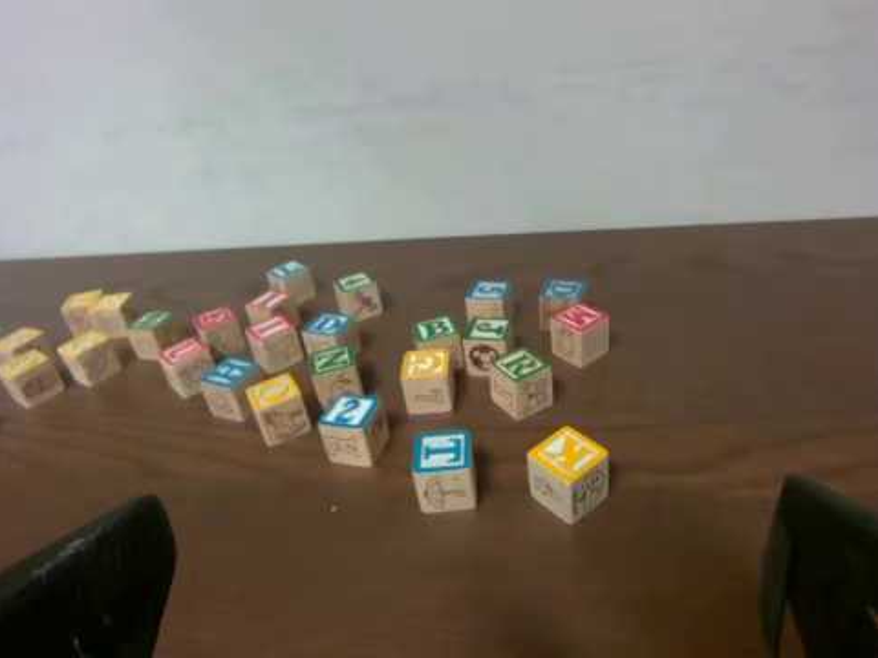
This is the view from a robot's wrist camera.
Query: From which side should air be blown at the yellow-faced wooden cube at pixel column 275, row 395 to move it away from the photo's middle, right or left?
Result: Right
Query: To close up the packing gap between the gripper and the blue-lettered cube at pixel column 352, row 423, which direction should the blue-lettered cube at pixel column 352, row 423 be pushed, as seen from the camera, left or right?
Result: Right
